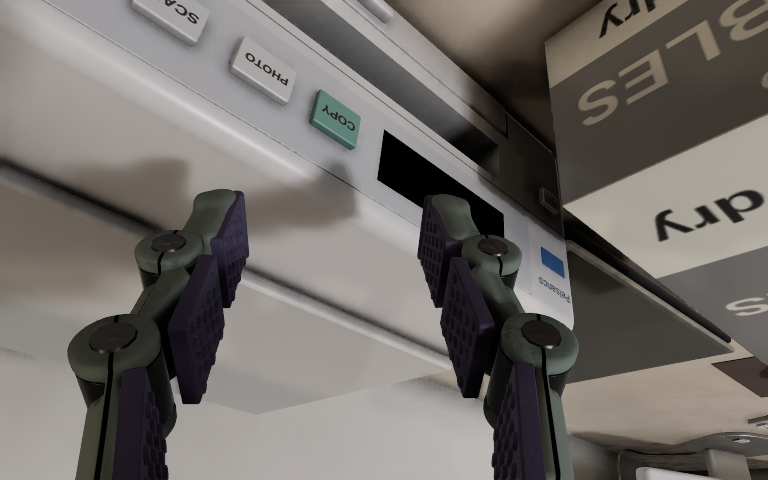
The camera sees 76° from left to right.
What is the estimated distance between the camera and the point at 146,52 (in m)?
0.159

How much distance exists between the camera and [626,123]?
218mm

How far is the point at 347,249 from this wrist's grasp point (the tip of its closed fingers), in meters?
0.087

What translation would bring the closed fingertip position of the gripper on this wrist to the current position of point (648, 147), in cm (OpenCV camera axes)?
(12.2, -4.2, 6.5)

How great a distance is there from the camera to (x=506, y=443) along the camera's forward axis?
8.6 centimetres

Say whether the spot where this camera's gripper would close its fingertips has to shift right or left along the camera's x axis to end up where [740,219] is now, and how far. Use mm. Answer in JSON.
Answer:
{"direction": "right", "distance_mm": 173}

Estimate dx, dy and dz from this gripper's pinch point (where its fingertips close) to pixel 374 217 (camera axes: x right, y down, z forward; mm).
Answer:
(10, -13, 69)

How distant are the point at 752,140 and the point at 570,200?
0.069 meters

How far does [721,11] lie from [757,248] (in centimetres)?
11.1

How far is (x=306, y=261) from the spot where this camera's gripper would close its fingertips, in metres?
0.103

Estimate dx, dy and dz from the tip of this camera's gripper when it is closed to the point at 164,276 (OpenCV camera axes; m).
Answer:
(-0.035, 0.004, -0.030)

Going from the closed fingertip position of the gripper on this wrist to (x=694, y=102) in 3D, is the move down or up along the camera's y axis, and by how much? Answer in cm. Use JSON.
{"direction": "up", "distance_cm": 5.8}

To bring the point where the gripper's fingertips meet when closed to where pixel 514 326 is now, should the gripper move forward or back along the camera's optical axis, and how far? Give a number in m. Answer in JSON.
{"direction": "back", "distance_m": 0.040}

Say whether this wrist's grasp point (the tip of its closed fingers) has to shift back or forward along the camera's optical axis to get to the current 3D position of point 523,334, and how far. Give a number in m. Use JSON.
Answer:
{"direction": "back", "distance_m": 0.042}

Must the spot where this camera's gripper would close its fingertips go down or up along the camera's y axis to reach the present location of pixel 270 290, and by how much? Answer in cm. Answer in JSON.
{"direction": "down", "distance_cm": 2.2}

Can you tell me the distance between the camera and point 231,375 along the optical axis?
38.6 centimetres

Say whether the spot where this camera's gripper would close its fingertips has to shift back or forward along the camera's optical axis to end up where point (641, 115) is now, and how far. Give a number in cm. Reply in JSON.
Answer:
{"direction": "forward", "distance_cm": 7.4}

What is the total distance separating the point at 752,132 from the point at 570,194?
0.228 ft

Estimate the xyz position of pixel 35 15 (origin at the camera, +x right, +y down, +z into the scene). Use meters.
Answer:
(-0.100, -0.064, 0.142)

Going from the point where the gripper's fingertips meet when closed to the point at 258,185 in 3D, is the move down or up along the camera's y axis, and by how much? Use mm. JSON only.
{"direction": "up", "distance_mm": 25}
